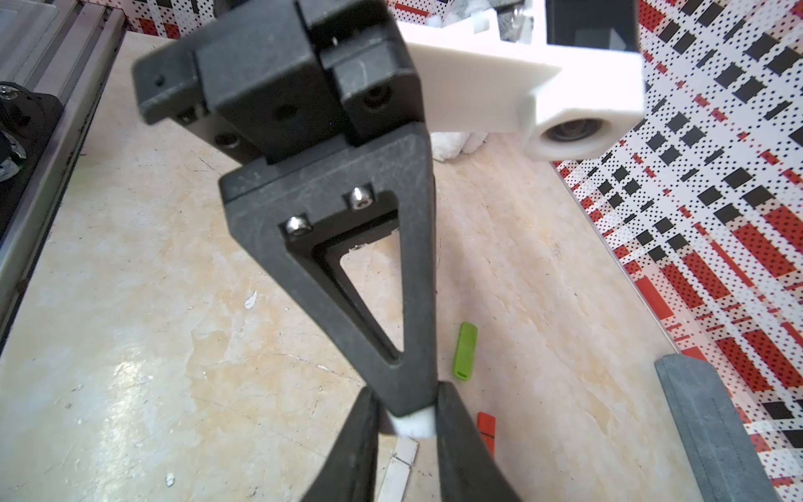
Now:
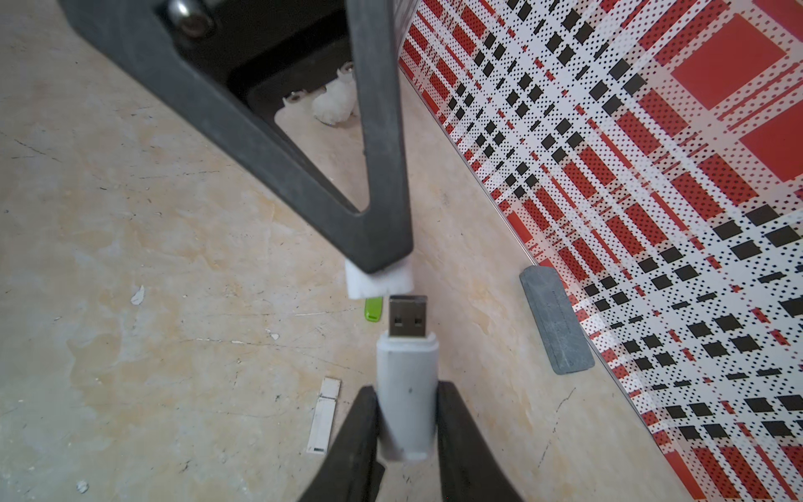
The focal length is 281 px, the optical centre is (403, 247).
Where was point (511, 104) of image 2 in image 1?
[653, 149]
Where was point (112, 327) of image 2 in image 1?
[225, 326]
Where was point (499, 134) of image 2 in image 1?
[633, 183]
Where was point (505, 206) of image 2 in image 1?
[633, 268]
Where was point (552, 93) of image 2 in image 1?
[721, 136]
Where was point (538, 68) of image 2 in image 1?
[699, 107]
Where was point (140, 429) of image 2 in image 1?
[225, 435]
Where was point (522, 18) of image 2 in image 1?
[680, 50]
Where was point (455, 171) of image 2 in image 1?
[570, 219]
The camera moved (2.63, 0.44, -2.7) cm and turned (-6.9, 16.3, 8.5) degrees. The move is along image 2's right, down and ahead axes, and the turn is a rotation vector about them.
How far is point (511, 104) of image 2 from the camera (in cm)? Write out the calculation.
Same point in image 1: (653, 149)
Lens distortion: small, but non-square pixels can throw off triangulation
Estimated depth ≈ 55.8 cm
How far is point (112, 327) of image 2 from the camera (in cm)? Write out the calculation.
Same point in image 1: (225, 326)
Lens distortion: small
With the camera's turn undone = (225, 326) rotated by (6.9, -16.3, -8.5) degrees = (111, 343)
Parallax in y = 343 - 327 = 16 px
Pixels from centre = 343 - 247 = 96 px
Depth = (focal length × move down - pixels from centre × move ahead) / parallax = (281 × 0.44 - 96 × (-2.7)) / 16 = (123.64 - (-259.2)) / 16 = 382.84 / 16 = 23.9 cm
